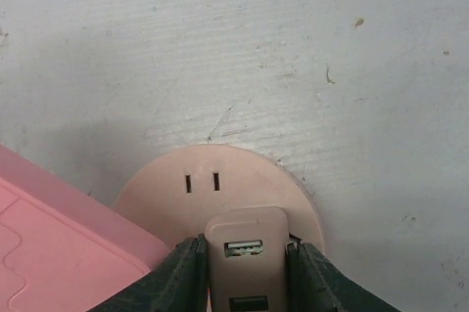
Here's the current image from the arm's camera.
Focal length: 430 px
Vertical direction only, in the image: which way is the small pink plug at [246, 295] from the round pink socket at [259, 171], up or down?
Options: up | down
down
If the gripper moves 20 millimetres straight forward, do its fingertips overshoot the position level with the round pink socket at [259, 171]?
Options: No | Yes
No
